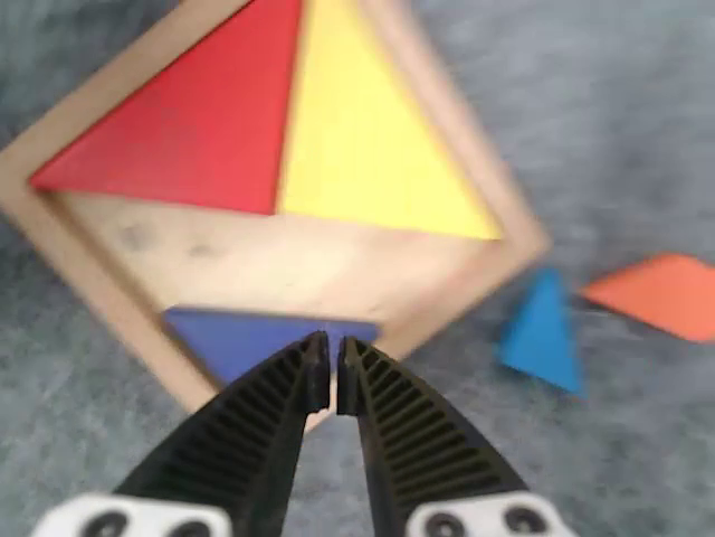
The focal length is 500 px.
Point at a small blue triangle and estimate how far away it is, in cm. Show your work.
Position in the image: (545, 332)
Endpoints: (499, 341), (571, 330)
Size in the image = sqrt((571 - 499)**2 + (341 - 330)**2) = 73 px
Actual size ~ 2.4 cm
Depth = focal length * actual size / size in the image = 500 * 2.4 / 73 = 16.4 cm
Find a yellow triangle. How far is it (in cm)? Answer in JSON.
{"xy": [369, 147], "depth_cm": 15.0}
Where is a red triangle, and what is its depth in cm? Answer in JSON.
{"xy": [190, 129], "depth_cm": 14.4}
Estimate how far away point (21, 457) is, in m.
0.164
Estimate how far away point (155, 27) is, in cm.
13.8
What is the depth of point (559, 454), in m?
0.187
